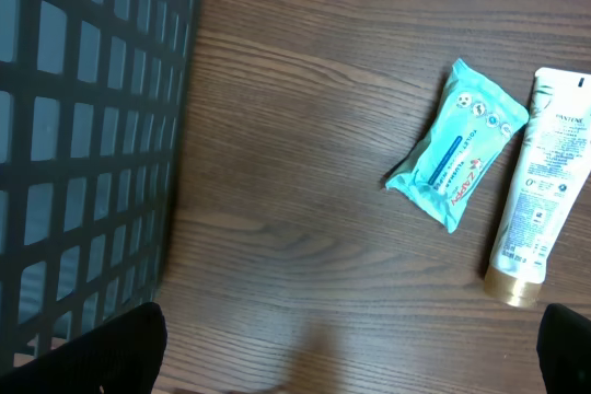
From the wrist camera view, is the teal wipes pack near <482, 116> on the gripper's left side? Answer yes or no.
no
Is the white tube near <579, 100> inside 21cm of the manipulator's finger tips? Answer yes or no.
no
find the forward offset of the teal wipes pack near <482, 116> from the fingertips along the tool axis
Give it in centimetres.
23.3
